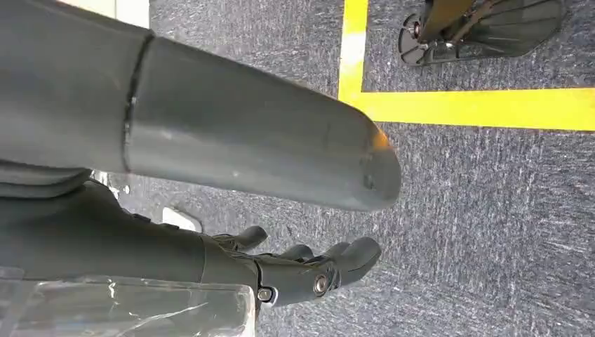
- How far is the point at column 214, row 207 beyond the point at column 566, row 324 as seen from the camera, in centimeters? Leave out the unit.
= 57.8
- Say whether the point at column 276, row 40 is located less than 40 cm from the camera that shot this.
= no
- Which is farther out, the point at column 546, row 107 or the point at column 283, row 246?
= point at column 283, row 246
